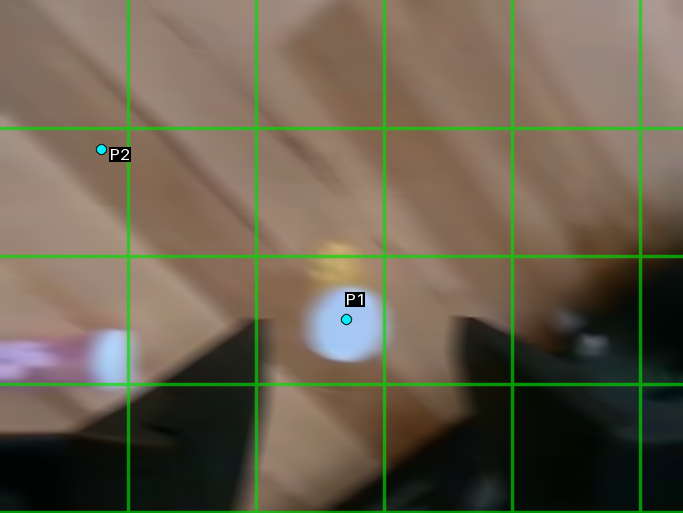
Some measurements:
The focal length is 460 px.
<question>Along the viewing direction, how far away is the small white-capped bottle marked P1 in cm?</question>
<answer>15.9 cm</answer>
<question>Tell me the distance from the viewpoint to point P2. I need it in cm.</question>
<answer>18.9 cm</answer>
